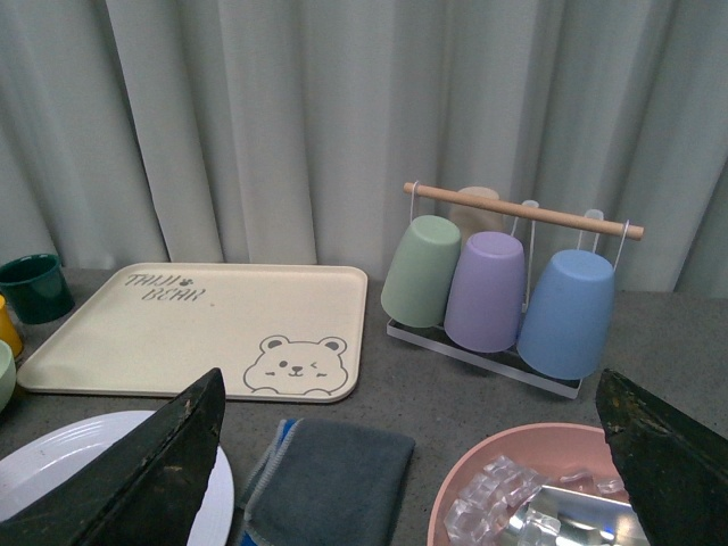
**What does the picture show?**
A dark tabletop holds a cream bear tray, a rack of pastel cups, a folded dark cloth, a white plate and a pink bowl, with a grey curtain behind.

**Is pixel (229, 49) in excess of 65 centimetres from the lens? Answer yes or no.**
no

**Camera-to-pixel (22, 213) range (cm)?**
67.4

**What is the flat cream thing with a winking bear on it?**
It is a rectangular tray or board.

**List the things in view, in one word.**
Kitchenware

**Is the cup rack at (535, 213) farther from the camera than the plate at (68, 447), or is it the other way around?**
cup rack

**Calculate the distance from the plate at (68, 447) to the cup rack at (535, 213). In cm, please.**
50.1

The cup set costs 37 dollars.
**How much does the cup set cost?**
The cup set costs 37 dollars.

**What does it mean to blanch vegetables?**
Boil briefly, then cool in ice water

